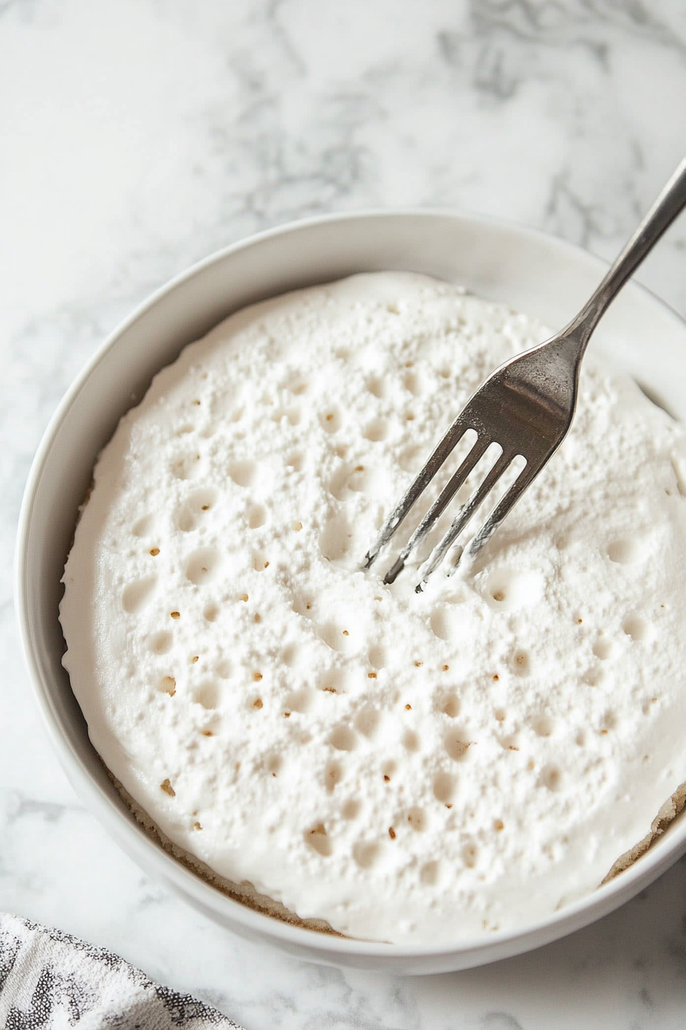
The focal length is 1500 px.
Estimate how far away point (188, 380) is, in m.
0.434
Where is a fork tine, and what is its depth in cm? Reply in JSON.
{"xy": [419, 485], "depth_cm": 40.3}
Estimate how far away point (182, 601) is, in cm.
40.2
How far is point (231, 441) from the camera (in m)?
0.422
